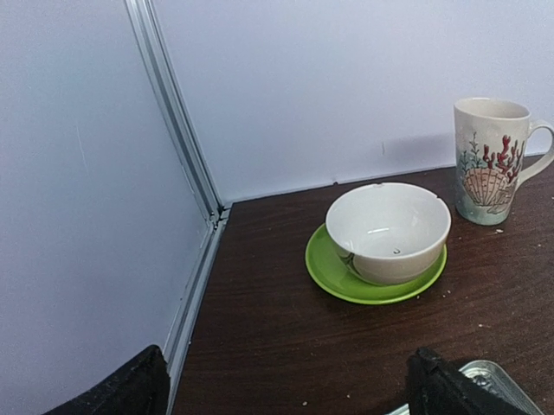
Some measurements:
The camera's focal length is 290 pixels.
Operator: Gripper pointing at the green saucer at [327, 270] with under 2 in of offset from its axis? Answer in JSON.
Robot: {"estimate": false}
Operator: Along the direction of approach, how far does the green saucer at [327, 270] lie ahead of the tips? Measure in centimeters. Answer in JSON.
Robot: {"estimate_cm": 18.4}
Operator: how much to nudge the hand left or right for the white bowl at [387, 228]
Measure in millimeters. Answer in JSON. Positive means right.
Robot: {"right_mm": 110}
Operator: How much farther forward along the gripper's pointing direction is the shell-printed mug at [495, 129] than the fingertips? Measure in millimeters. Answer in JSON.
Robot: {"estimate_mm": 184}
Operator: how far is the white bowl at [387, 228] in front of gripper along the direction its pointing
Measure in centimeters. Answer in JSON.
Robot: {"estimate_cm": 21.1}
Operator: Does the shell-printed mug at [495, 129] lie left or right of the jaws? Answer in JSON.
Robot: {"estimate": "right"}
